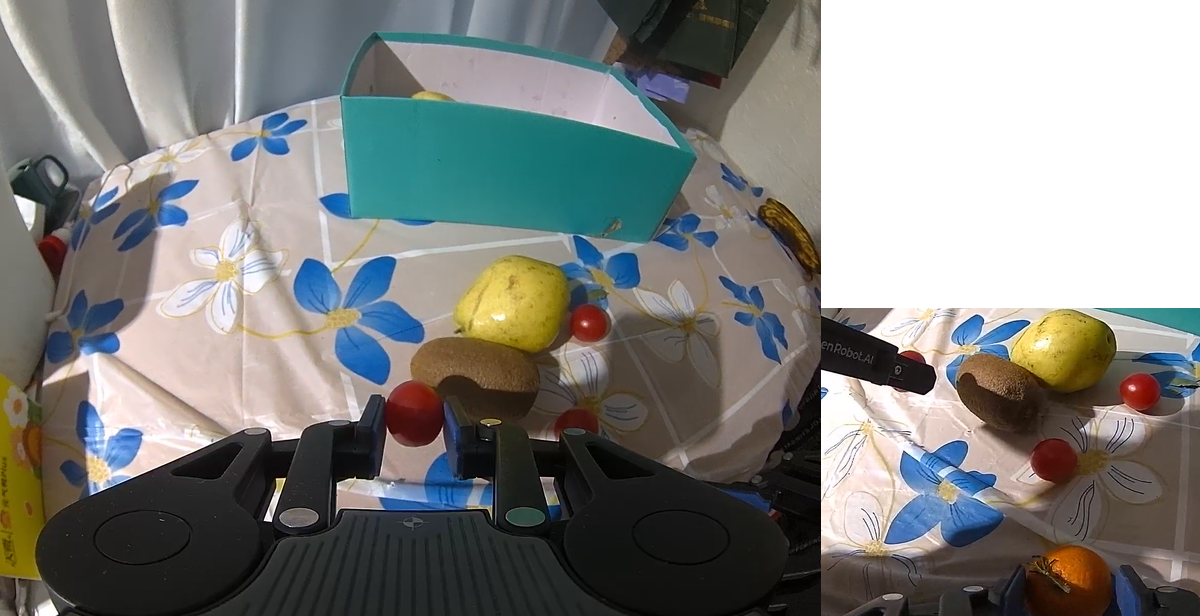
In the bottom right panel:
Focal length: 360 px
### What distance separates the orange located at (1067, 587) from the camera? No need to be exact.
About 12 centimeters

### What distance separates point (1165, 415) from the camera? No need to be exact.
About 23 centimeters

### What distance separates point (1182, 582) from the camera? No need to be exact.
About 17 centimeters

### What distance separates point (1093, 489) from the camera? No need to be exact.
About 22 centimeters

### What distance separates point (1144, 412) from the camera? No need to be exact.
About 24 centimeters

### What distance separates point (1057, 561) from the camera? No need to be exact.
About 13 centimeters

